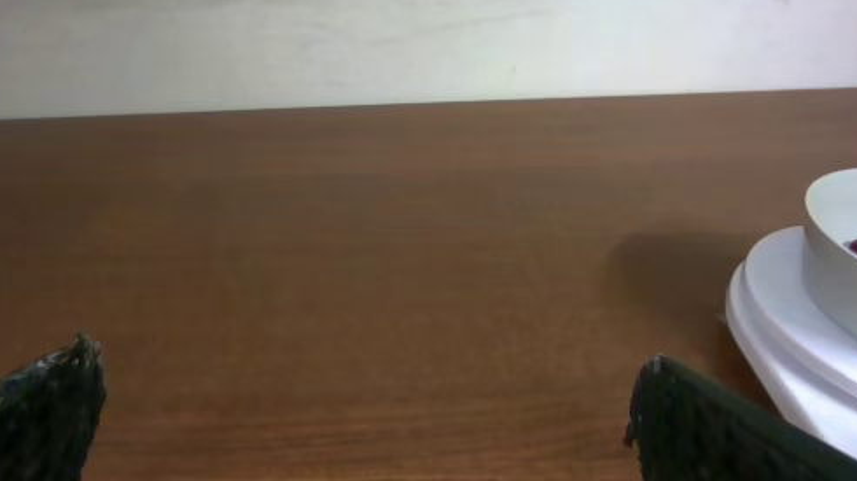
Lining my fingers up with the scale located at column 852, row 396 takes a sideways move of 21 centimetres to the right.
Judging by the wrist camera, the tool tip reaches alignment with the scale located at column 852, row 396 by moving down.
Along the tool axis, the scale located at column 852, row 396 sits beyond the tool tip by 11 centimetres.
